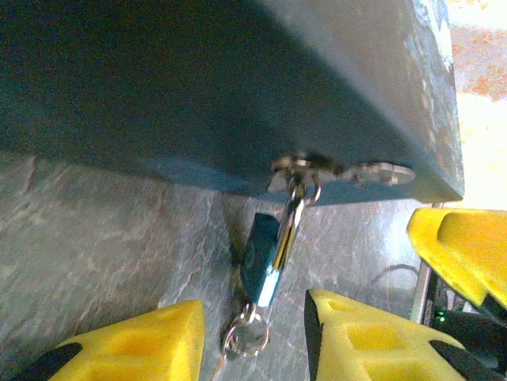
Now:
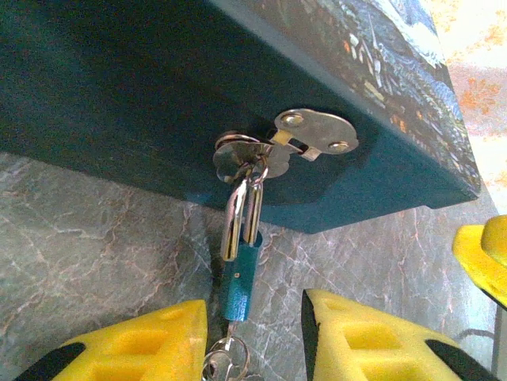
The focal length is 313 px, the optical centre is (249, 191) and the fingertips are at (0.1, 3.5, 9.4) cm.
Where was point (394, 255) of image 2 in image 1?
[362, 217]
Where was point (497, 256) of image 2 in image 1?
[449, 247]
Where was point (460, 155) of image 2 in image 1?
[457, 164]
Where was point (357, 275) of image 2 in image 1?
[335, 238]
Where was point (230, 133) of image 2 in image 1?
[288, 158]
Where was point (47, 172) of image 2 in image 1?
[85, 177]
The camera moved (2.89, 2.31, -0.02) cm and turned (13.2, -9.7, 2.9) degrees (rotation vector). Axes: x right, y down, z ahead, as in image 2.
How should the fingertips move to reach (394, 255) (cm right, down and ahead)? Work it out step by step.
Same point in image 1: (362, 217)
Lens distortion: small
With the camera's turn undone = (362, 217) rotated by (-13.2, 9.7, -2.9) degrees = (437, 290)
Shift in x = 437 - 394 = 43 px
Pixels from centre = 437 - 249 = 188 px
Depth = (focal length · move right - pixels from centre · move ahead) / shift = (313 · 2.89 - 188 · (-0.02)) / 43 = (904.57 - (-3.76)) / 43 = 908.33 / 43 = 21.1 cm
Right of the camera ≈ 9.9 cm
Down from the camera ≈ 4.4 cm
From the fingertips = (right, down, depth) - fingertips = (9.9, 4.4, 21.1) - (0.1, 3.5, 9.4) = (9.8, 0.9, 11.7) cm
Would closing now pinch that exact spot? no
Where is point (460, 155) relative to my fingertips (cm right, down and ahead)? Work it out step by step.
Same point in image 1: (457, 164)
Lens distortion: small
With the camera's turn undone = (457, 164) rotated by (-13.2, 9.7, -2.9) degrees = (545, 224)
Shift in x = 545 - 460 = 85 px
Pixels from centre = 545 - 249 = 296 px
Depth = (focal length · move right - pixels from centre · move ahead) / shift = (313 · 2.89 - 296 · (-0.02)) / 85 = (904.57 - (-5.92)) / 85 = 910.49 / 85 = 10.7 cm
Right of the camera = (x - centre x) · depth / focal length = (460 - 249) · 10.7 / 313 = 7.2 cm
Down from the camera = (y - centre y) · depth / focal length = (155 - 191) · 10.7 / 313 = -1.2 cm
From the fingertips = (right, down, depth) - fingertips = (7.2, -1.2, 10.7) - (0.1, 3.5, 9.4) = (7.1, -4.7, 1.3) cm
Would closing now pinch that exact spot? no
